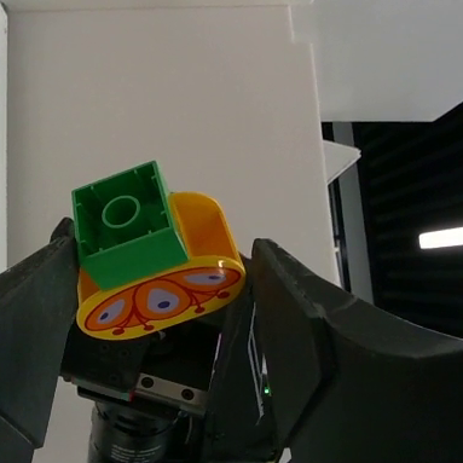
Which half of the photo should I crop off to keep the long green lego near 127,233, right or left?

Right.

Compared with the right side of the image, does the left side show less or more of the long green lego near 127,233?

More.

